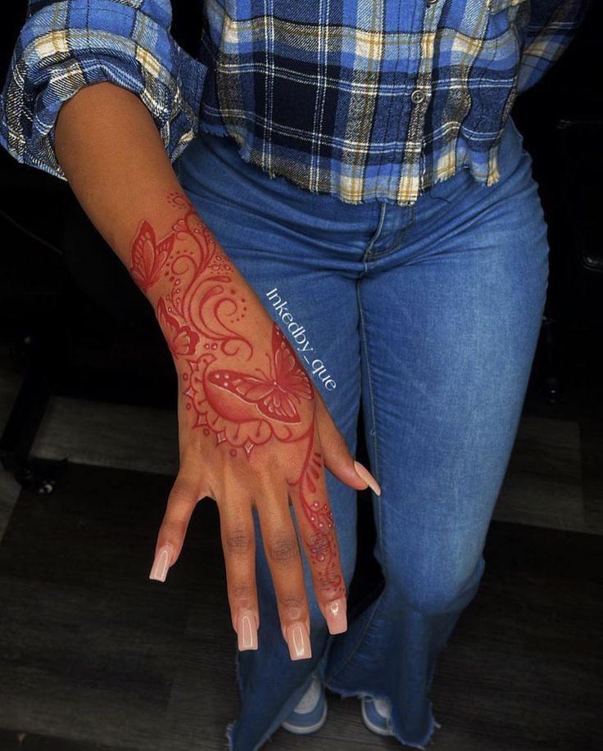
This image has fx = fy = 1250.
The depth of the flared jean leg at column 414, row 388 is 1.76 meters.
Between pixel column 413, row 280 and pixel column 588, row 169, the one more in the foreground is pixel column 413, row 280.
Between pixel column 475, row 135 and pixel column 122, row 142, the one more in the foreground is pixel column 122, row 142.
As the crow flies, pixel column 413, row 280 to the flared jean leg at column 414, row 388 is 0.15 meters.
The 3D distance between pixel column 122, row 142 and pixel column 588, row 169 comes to 1.01 meters.
